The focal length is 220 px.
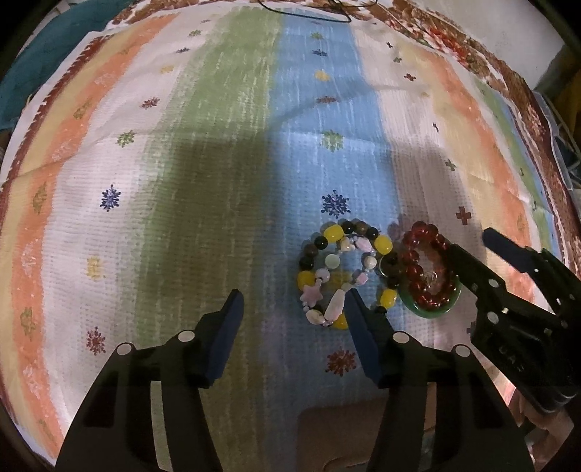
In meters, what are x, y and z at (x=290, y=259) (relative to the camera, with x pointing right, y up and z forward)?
(-0.002, -0.014, 0.152)

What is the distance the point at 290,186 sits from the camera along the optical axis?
0.165 m

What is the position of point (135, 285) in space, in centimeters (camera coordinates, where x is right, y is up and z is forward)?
(-11.0, -3.2, 12.4)

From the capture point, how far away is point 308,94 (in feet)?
0.635

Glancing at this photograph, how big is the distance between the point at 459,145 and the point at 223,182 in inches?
11.31

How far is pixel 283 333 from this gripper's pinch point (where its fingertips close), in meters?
0.028

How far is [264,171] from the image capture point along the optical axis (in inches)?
6.50

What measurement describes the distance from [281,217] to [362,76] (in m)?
0.223

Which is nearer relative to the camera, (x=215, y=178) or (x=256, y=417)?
(x=256, y=417)

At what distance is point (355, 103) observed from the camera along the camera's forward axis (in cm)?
19.7

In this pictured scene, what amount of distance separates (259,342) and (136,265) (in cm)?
10.1

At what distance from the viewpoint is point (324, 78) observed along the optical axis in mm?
205

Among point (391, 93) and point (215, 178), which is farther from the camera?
point (391, 93)

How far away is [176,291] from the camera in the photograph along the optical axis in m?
0.130

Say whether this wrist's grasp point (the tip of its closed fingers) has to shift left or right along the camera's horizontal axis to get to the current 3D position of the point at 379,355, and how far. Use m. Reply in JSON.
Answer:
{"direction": "right", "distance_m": 0.031}

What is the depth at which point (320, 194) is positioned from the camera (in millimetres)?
167

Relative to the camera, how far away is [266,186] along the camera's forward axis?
0.162 metres

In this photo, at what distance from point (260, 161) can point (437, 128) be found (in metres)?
0.222

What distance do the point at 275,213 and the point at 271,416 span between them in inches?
5.77

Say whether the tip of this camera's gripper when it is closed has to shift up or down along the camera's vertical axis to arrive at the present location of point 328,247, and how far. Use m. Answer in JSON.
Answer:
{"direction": "up", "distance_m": 0.029}

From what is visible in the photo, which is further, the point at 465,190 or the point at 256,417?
the point at 465,190

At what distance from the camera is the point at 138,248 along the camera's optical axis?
0.432ft

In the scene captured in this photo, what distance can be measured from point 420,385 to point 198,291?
132mm

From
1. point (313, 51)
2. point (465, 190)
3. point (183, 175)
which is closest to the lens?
point (183, 175)

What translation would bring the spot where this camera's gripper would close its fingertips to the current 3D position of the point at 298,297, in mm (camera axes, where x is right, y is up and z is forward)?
(3, -4, 14)

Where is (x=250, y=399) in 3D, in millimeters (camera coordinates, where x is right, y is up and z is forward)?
(-29, -106, 119)

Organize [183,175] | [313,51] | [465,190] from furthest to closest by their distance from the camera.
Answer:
1. [313,51]
2. [465,190]
3. [183,175]
